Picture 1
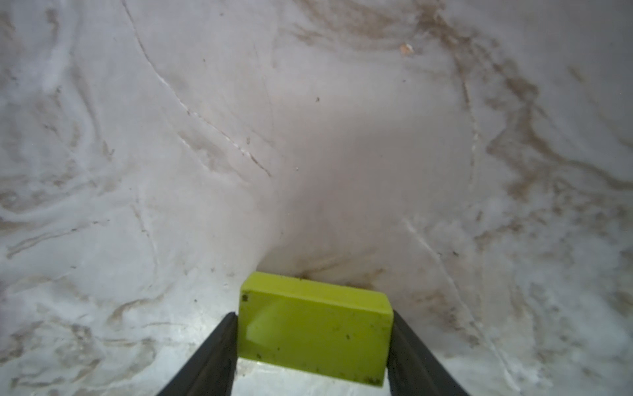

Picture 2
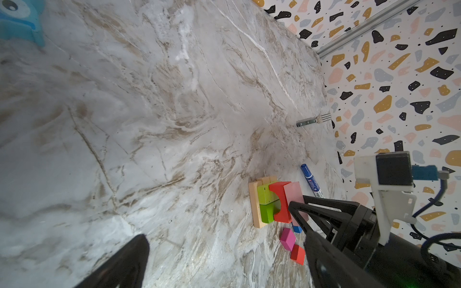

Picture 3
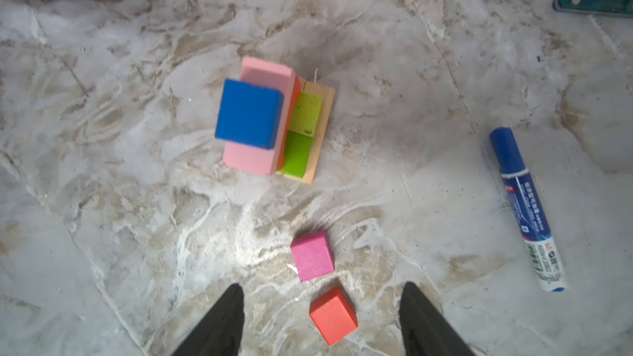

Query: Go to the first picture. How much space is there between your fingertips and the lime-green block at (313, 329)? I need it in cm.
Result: About 1 centimeter
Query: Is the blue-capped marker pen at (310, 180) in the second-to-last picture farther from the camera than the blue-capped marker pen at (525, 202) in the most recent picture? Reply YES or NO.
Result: YES
